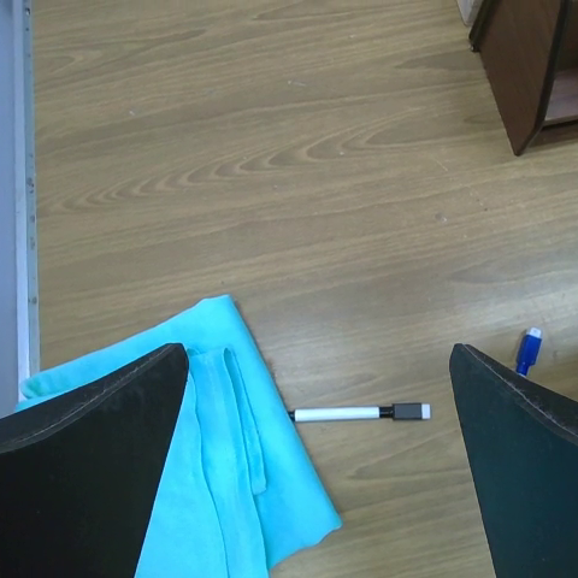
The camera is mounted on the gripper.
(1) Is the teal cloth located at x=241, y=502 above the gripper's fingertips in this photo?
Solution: No.
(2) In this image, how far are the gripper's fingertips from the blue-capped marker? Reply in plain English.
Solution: 0.283 m, roughly.
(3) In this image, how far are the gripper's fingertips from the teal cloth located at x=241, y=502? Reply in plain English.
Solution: 0.240 m, roughly.
